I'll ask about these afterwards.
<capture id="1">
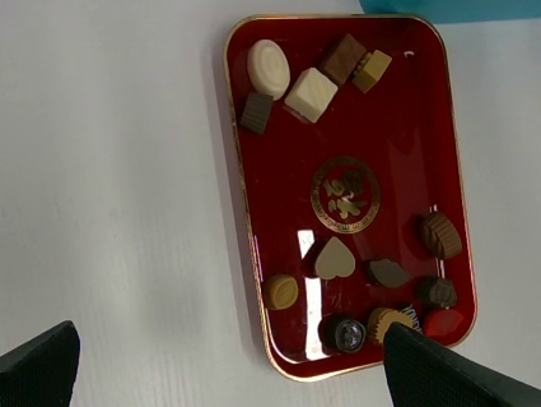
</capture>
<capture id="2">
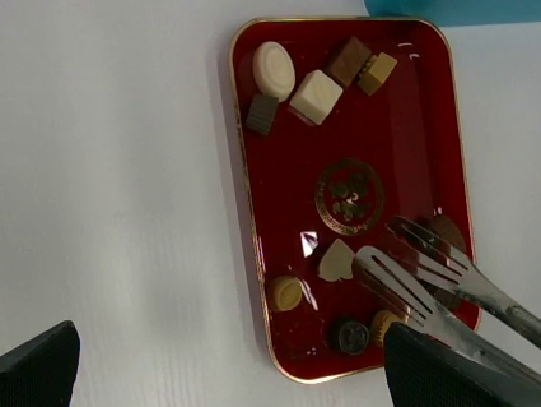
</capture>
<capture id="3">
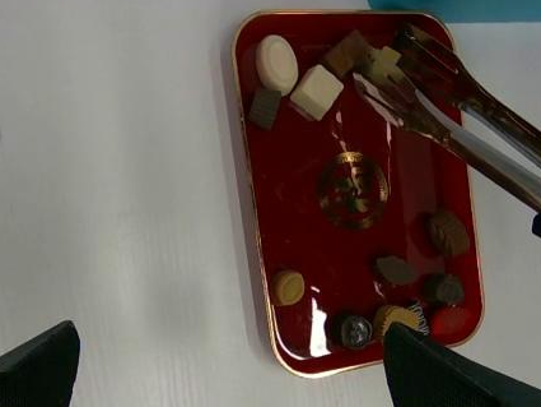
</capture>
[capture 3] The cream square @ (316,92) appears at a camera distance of 0.327 m.
